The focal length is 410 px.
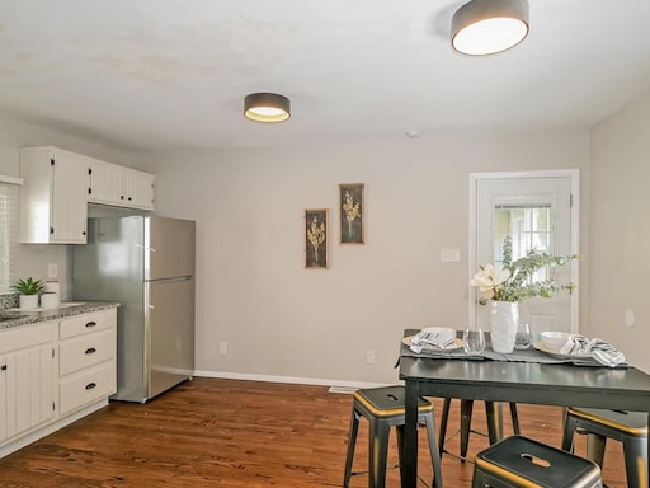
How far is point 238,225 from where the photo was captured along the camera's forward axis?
4314 mm

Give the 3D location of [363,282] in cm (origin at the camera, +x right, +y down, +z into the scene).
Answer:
(38, 38, 404)

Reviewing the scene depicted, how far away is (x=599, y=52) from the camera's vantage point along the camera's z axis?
2168 mm

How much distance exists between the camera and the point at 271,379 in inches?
166

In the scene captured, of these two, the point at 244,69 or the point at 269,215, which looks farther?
the point at 269,215

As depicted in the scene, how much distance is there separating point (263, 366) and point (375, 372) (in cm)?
115

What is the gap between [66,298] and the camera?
12.4ft

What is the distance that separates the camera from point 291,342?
13.8 ft

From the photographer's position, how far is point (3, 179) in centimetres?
313

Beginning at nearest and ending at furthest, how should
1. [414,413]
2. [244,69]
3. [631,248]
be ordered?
[414,413], [244,69], [631,248]

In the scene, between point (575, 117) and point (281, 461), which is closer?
point (281, 461)

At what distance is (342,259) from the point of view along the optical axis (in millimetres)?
4090

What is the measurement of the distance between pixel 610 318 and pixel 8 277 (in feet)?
15.4

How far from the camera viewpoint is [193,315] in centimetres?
432

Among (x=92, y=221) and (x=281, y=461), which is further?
(x=92, y=221)

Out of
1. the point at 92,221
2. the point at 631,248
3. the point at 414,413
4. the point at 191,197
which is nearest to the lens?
the point at 414,413

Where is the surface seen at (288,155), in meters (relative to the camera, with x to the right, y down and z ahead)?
(-0.37, -0.90, 4.20)

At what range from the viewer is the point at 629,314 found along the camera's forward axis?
286 centimetres

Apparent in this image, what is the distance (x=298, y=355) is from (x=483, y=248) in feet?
6.80

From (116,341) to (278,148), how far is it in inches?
92.5

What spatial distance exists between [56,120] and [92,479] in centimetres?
267

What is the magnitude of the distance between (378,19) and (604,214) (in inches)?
100

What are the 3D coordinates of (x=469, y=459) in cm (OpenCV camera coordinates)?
(92, 137, 262)
